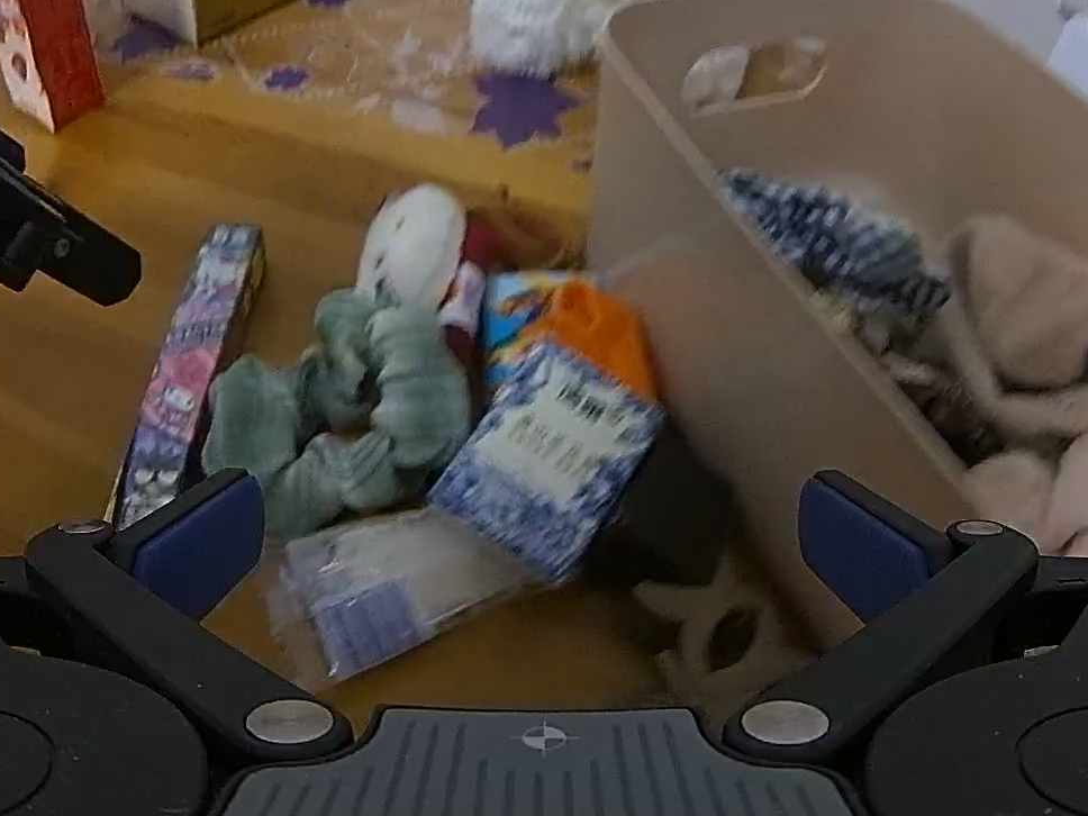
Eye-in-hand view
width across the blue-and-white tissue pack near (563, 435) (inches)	2
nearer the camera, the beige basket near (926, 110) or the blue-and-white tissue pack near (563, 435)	blue-and-white tissue pack
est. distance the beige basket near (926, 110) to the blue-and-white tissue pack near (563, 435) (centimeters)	26
